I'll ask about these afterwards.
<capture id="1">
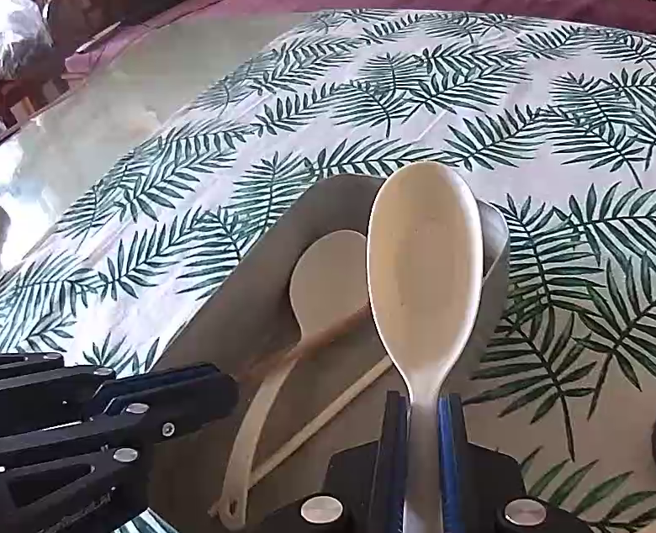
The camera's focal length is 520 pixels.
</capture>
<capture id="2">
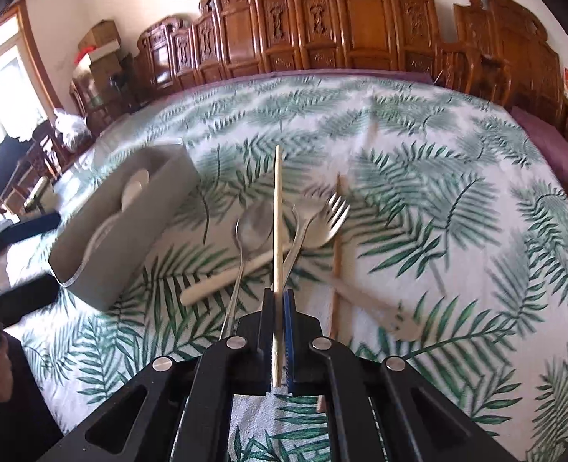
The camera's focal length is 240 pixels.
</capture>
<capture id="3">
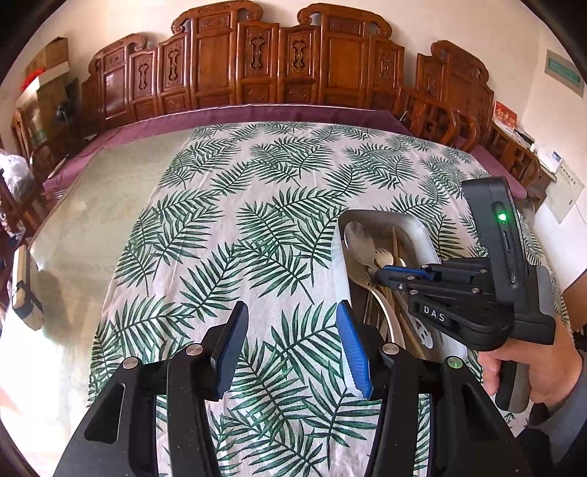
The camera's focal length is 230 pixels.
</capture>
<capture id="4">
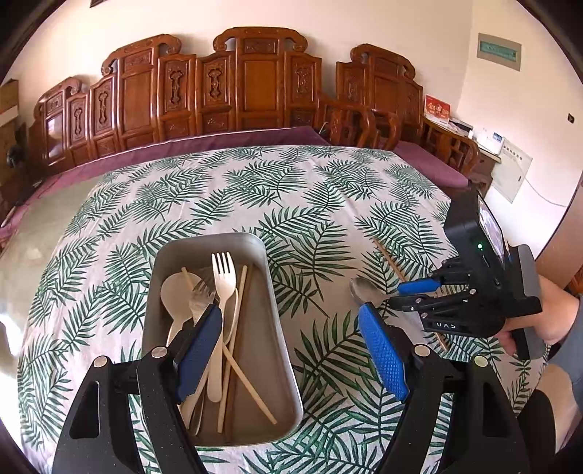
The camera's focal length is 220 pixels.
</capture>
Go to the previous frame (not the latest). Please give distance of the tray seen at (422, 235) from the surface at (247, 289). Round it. 23 cm
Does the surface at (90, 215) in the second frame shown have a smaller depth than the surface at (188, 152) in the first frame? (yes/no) Yes
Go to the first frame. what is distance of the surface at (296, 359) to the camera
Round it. 26 cm
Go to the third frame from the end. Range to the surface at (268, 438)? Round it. 10 cm
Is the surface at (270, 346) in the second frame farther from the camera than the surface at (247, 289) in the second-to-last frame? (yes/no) No
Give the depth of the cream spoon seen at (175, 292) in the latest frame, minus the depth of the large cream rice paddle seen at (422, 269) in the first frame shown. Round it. 6 cm
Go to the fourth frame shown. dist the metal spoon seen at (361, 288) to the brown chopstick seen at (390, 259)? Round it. 8 cm
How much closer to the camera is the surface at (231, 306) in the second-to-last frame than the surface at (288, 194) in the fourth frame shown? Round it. 17 cm
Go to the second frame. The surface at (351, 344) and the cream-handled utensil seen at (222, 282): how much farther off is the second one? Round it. 4 cm
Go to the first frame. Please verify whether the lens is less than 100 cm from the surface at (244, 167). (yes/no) Yes
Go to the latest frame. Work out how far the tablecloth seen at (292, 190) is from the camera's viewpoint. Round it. 42 cm
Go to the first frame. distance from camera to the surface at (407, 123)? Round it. 42 cm
